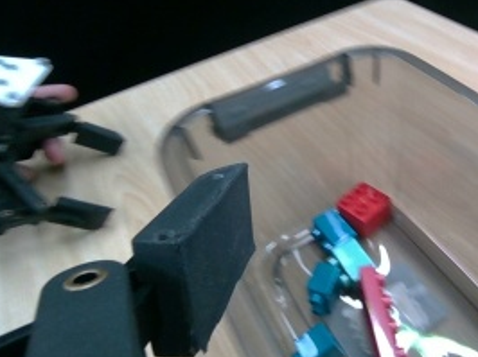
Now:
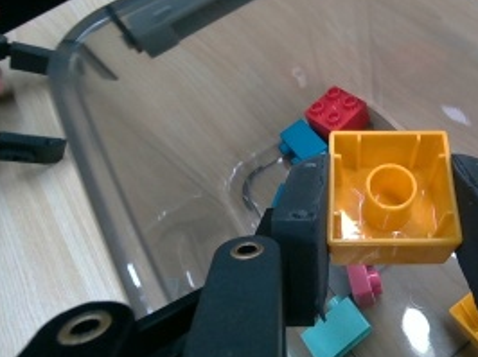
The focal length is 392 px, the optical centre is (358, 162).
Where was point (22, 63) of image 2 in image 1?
[87, 140]
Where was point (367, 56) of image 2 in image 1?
[392, 159]
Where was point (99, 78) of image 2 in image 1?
[187, 157]
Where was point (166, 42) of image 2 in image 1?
[239, 134]
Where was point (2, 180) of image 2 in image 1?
[43, 242]
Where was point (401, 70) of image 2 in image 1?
[422, 173]
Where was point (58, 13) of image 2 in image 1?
[117, 101]
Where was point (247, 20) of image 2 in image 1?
[301, 123]
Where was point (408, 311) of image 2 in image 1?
out of view
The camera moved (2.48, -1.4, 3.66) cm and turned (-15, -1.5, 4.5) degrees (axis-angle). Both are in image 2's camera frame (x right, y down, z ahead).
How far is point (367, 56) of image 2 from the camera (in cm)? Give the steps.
In image 1: (392, 159)
Lens distortion: small
Corrected for the turn = (392, 159) rotated by (15, 1.5, -4.5) degrees = (399, 50)
Disparity in x = 399 − 367 = 32 px
Pixels from centre = 399 − 358 = 41 px
Depth = (focal length × move right − pixels from centre × move ahead) / disparity = (392 × 2.48 − 41 × 3.66) / 32 = (972.16 − 150.06) / 32 = 822.1 / 32 = 25.7 cm
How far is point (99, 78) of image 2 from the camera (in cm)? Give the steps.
In image 1: (187, 157)
Lens distortion: small
Corrected for the turn = (187, 157) rotated by (15, 1.5, -4.5) degrees = (190, 66)
Disparity in x = 190 − 99 = 91 px
Pixels from centre = 190 − 358 = -168 px
Depth = (focal length × move right − pixels from centre × move ahead) / disparity = (392 × 2.48 − (-168) × 3.66) / 91 = (972.16 − (-614.88)) / 91 = 1587.04 / 91 = 17.4 cm
